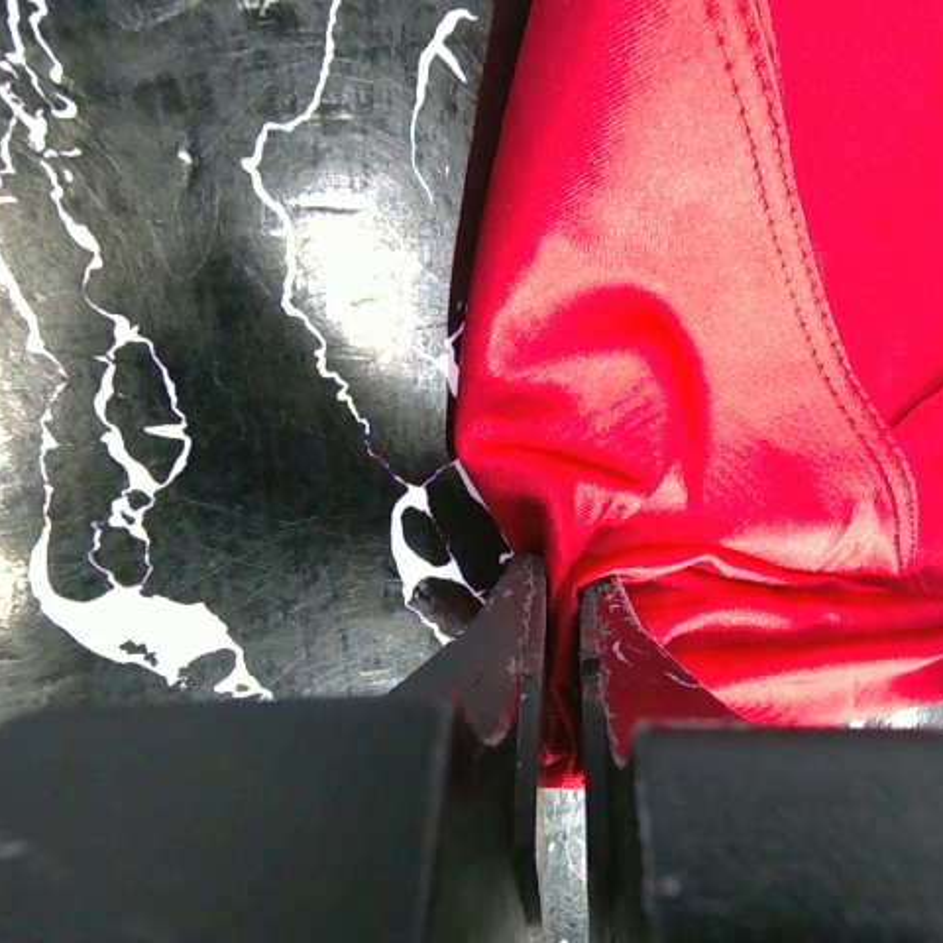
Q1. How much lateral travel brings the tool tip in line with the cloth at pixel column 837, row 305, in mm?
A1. 57 millimetres to the right.

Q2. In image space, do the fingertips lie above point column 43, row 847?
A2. Yes.

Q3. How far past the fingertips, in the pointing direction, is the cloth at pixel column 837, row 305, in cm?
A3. Roughly 5.3 centimetres.

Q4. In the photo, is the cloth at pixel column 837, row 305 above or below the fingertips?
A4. Above.

